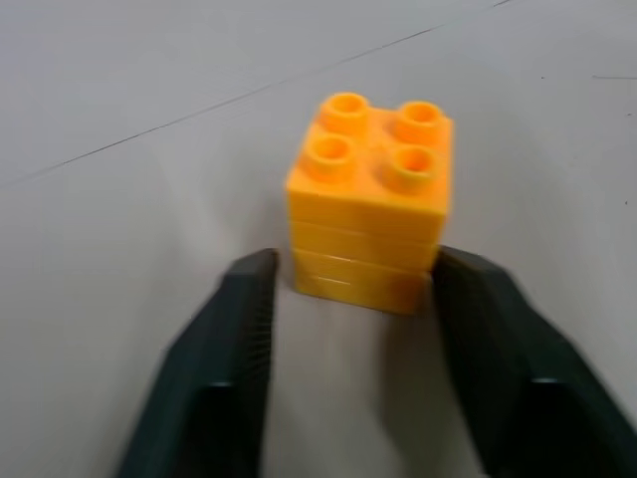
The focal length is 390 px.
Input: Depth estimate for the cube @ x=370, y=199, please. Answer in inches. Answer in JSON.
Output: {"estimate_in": 3.1}
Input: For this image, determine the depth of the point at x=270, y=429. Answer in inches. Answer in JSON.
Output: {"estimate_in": 3.4}
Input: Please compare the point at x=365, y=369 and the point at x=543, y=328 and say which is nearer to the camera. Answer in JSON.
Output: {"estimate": "point at x=543, y=328"}
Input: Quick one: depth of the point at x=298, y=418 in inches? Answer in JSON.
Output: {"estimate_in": 3.4}
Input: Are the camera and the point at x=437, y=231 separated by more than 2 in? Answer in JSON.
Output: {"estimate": true}
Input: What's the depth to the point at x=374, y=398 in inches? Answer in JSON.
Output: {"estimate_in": 3.5}
